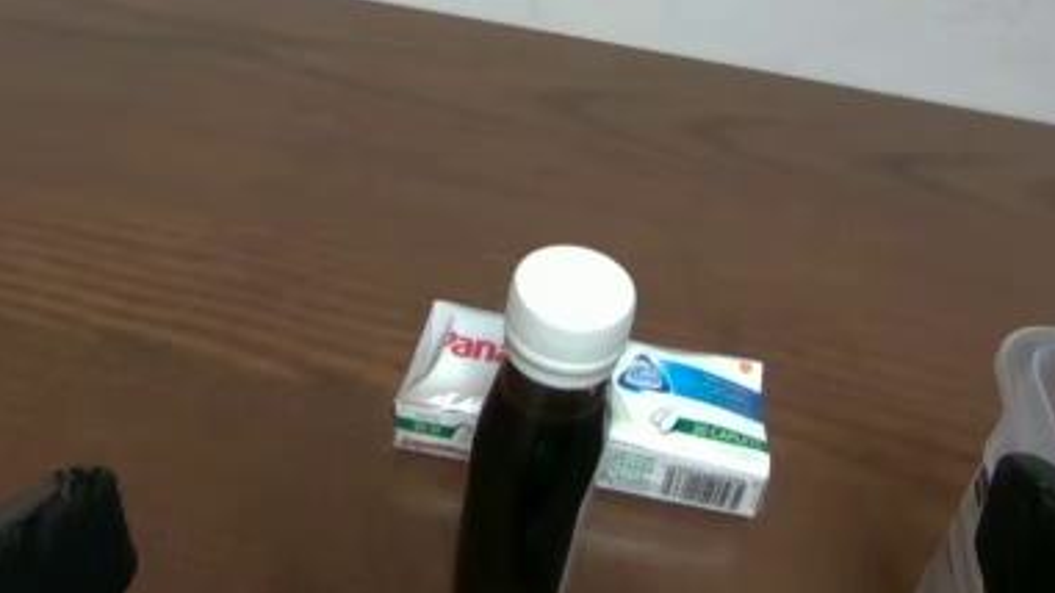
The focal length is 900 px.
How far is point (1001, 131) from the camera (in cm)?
58.5
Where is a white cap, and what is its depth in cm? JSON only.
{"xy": [571, 297], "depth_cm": 20.9}
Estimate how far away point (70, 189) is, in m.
0.40
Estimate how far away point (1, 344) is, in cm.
31.9
